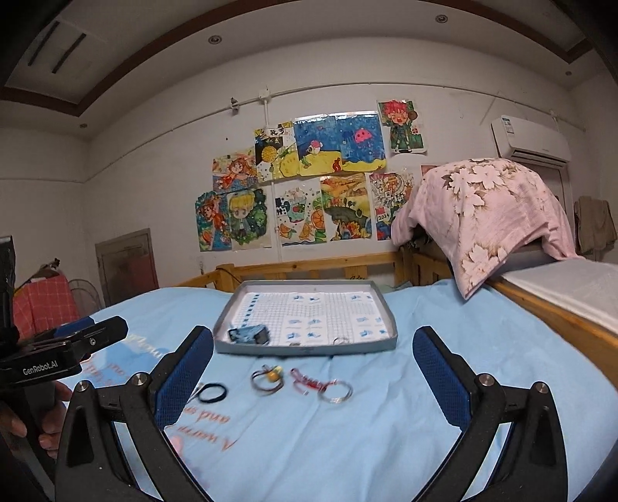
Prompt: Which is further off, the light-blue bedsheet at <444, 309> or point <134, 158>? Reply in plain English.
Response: Between the light-blue bedsheet at <444, 309> and point <134, 158>, the more distant from the lens is point <134, 158>.

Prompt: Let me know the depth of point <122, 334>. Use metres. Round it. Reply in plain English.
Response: Along the camera's viewing axis, point <122, 334> is 0.13 m out.

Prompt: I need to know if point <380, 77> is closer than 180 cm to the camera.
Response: yes

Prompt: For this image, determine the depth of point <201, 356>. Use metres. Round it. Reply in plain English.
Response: Point <201, 356> sits 0.09 m from the camera.

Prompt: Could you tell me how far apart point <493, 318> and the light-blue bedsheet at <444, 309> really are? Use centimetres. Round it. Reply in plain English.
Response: Straight-line distance, point <493, 318> to the light-blue bedsheet at <444, 309>: 12 cm.

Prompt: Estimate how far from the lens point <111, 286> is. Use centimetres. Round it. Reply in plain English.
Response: In camera coordinates, point <111, 286> has a depth of 165 cm.

